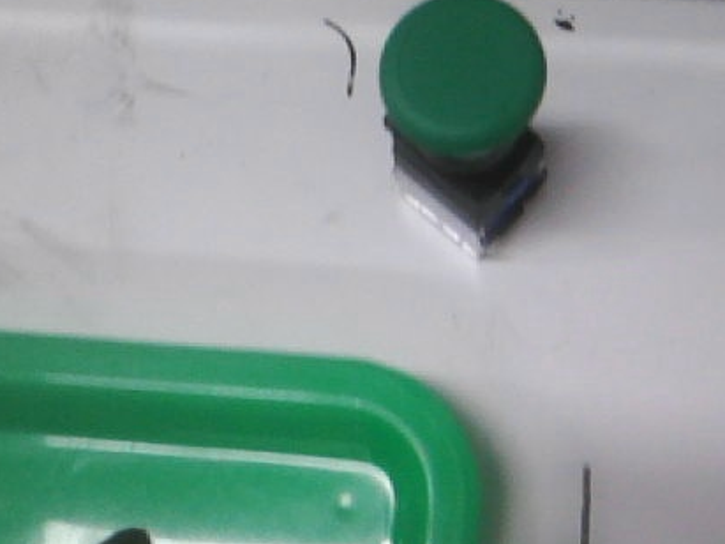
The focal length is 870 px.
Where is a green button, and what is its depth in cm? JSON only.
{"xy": [464, 55], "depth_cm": 20.2}
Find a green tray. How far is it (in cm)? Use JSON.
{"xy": [307, 484], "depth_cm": 25.2}
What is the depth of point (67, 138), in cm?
28.1
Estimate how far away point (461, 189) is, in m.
0.23
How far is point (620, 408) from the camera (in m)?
0.26
